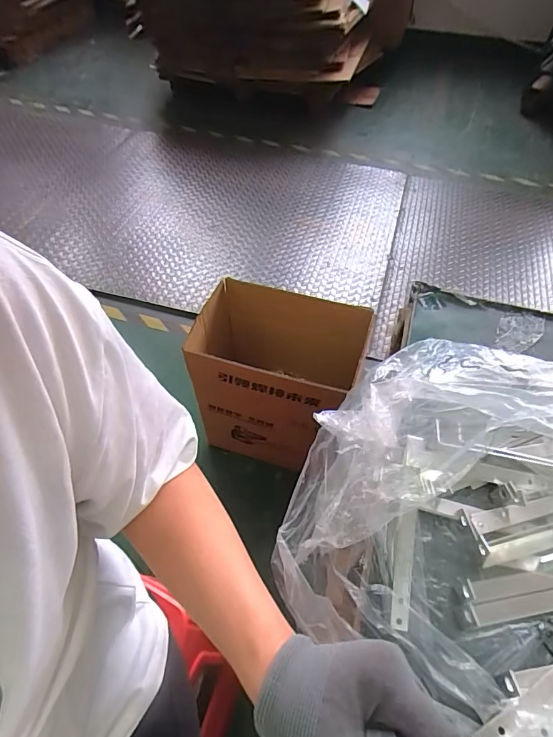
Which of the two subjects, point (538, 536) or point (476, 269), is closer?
point (538, 536)

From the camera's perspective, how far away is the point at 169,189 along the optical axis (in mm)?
1963

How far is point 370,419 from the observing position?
0.406 m

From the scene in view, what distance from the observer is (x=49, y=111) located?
2340 millimetres

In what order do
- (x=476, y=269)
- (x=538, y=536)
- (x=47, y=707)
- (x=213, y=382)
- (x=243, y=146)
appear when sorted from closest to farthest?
(x=47, y=707)
(x=538, y=536)
(x=213, y=382)
(x=476, y=269)
(x=243, y=146)

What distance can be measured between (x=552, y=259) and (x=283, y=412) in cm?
149.6

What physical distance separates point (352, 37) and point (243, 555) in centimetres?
271.0

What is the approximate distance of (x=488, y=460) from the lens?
0.419 m

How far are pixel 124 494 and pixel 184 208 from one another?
1.825 metres

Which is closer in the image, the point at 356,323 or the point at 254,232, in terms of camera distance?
the point at 356,323

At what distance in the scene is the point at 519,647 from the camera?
338mm

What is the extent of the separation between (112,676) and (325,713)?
0.799ft

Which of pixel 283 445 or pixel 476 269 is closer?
pixel 283 445

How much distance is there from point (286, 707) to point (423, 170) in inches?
90.65

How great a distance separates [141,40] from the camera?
213.6 cm

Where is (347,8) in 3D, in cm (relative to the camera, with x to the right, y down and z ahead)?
(34.8, -176.7, 212.7)

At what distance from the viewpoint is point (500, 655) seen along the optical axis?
33.7cm

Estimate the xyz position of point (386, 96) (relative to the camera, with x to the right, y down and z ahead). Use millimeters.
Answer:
(628, -1549, 2464)

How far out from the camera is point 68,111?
92.02 inches

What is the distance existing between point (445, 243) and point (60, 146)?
1957 mm

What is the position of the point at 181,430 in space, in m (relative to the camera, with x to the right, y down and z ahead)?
(-0.086, 0.057, 0.395)

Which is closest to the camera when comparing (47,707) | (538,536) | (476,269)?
(47,707)

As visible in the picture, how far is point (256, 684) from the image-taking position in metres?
0.273
